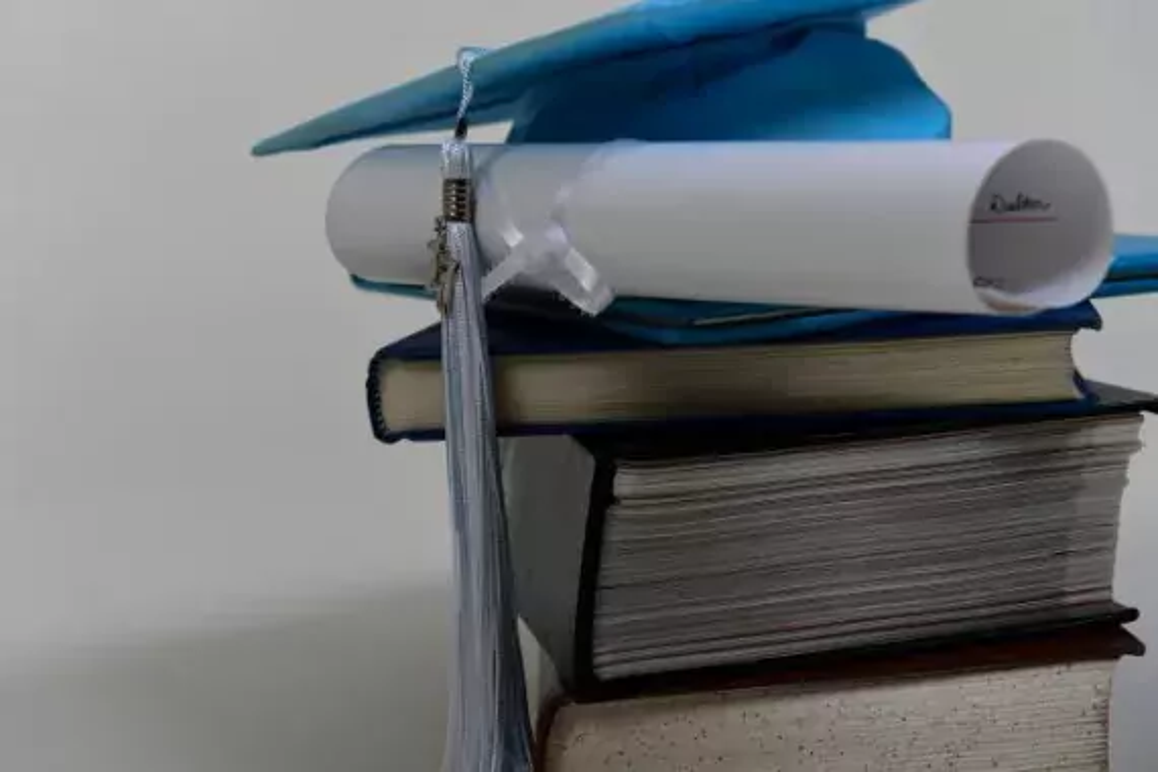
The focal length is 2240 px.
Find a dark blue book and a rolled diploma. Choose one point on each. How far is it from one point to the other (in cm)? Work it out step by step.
Dark blue book: pixel (740, 376), depth ≈ 67.1 cm
Rolled diploma: pixel (760, 220), depth ≈ 57.5 cm
Offset in the image plane ≈ 4.0 cm
Depth offset = 67.1 − 57.5 = 9.6 cm
Distance = √(offset in the image plane² + depth offset²) = √(4.0² + 9.6²) = 10.4 cm
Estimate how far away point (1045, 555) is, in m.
0.720
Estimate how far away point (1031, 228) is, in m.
0.572
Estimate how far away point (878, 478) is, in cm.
69.2
